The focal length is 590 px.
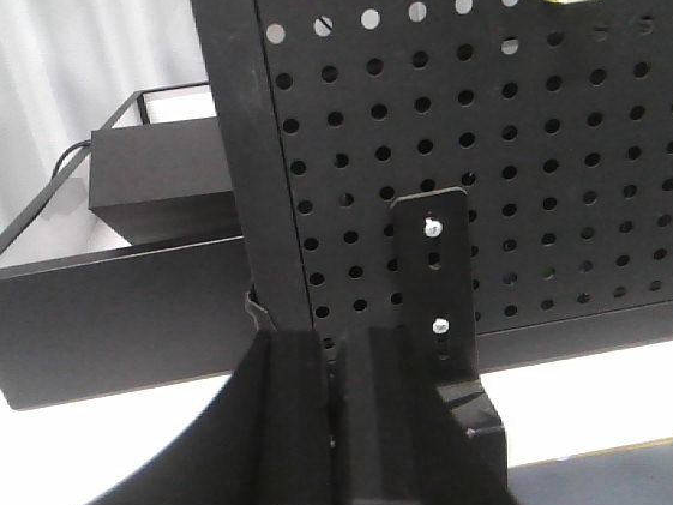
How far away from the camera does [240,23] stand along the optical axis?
18.8 centimetres

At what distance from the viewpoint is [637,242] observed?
24.7cm

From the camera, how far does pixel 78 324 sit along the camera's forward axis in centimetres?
27.2

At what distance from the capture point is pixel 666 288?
25.9 centimetres

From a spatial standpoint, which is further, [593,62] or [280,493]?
[593,62]

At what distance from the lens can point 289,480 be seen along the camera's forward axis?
0.240 feet

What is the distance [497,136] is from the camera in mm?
219

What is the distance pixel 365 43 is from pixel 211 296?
13.6cm

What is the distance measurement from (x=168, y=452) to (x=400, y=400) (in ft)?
0.107

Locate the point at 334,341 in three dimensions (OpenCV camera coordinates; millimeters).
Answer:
(-1, 38, 254)

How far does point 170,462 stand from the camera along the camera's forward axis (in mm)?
74

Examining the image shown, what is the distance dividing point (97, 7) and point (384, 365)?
942mm

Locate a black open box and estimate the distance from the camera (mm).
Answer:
(107, 305), 269 mm

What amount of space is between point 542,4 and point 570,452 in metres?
0.180

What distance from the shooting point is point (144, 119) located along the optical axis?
0.597m

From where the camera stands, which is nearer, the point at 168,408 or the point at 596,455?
the point at 596,455

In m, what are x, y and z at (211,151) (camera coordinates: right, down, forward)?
(-0.058, -0.047, 0.271)

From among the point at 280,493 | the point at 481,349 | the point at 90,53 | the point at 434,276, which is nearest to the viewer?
the point at 280,493
